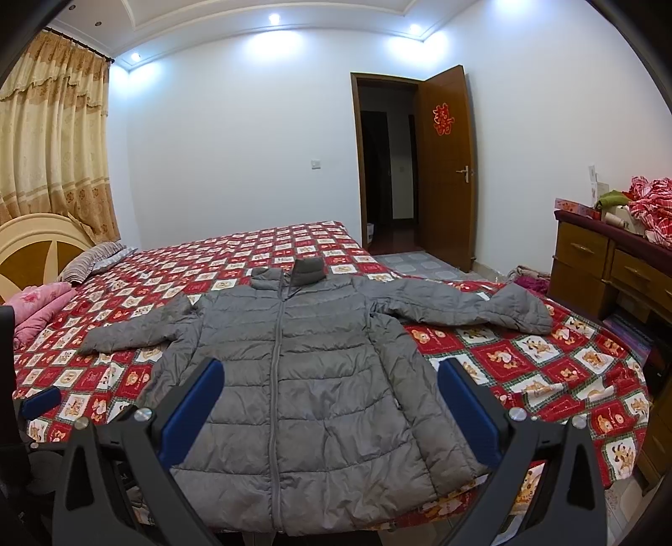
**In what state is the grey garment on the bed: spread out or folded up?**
The grey garment is spread out on the bed.

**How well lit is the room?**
Brightly lit by ceiling lights

**Which is farther away in this picture, the surface at [541, 360] or the surface at [303, 217]?**
surface at [303, 217]

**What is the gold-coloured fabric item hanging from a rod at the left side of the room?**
A curtain

